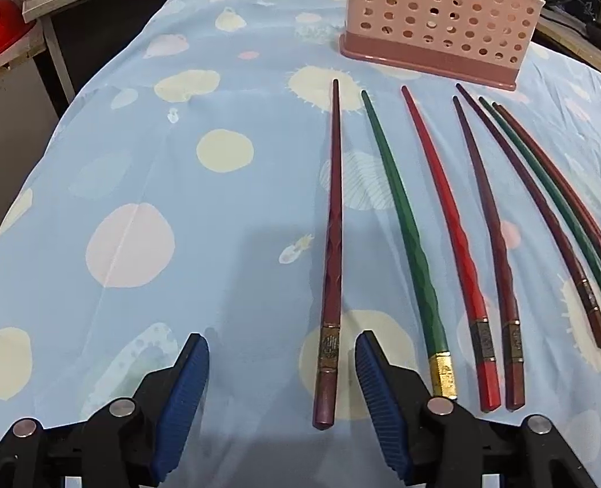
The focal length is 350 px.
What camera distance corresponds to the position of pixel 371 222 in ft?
0.574

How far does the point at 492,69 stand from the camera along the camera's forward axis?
27.5 centimetres

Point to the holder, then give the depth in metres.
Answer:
(439, 7), 0.236 metres

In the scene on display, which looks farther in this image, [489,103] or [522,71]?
[522,71]

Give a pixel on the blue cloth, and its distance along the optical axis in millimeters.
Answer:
(142,173), 184 millimeters

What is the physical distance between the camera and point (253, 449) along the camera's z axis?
10.7cm

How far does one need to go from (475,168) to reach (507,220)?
43mm

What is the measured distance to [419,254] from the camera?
162mm

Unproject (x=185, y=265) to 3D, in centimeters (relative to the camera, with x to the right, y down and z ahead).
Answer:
(-5.1, 1.0, 15.2)

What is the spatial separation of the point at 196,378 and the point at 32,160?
0.663m

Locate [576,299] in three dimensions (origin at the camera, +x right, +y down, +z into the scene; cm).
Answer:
(15.6, 3.0, 15.1)

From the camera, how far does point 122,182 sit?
7.07 inches

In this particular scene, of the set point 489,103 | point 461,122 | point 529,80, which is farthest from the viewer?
point 529,80

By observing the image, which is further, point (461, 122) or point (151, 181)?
point (461, 122)

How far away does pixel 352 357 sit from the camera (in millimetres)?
132

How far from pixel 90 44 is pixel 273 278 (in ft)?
1.922

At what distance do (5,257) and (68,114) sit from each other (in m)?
0.152

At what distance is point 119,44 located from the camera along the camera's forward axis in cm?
49.4

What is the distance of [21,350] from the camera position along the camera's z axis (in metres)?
0.116
